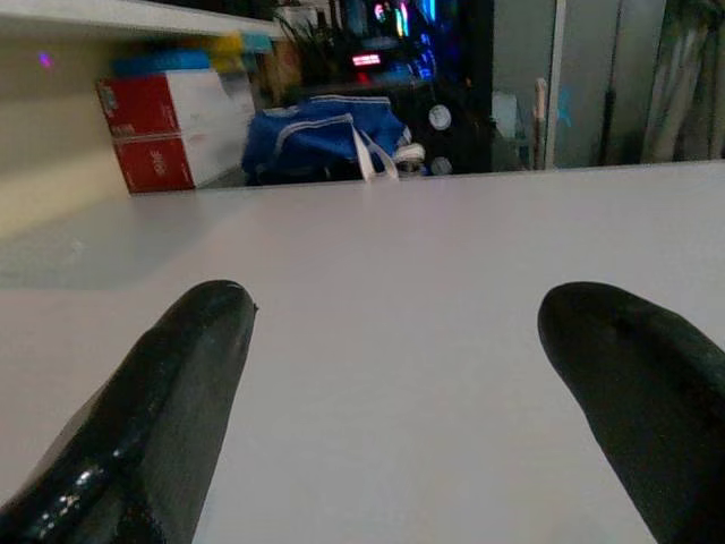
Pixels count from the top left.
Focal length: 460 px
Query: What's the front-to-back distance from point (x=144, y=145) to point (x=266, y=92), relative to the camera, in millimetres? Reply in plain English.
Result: Depth-wise, point (x=266, y=92) exceeds point (x=144, y=145) by 311 mm.
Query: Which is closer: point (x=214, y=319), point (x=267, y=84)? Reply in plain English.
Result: Of point (x=214, y=319) and point (x=267, y=84), the shallower in depth is point (x=214, y=319).
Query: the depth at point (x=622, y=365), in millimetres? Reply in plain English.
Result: The photo places point (x=622, y=365) at a depth of 75 mm.
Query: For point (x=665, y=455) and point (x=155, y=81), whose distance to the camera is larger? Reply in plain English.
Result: Comparing how far point (x=665, y=455) and point (x=155, y=81) are from the camera, the farther is point (x=155, y=81).
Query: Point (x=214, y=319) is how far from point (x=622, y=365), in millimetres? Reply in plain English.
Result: Going straight from point (x=622, y=365) to point (x=214, y=319) covers 69 mm.
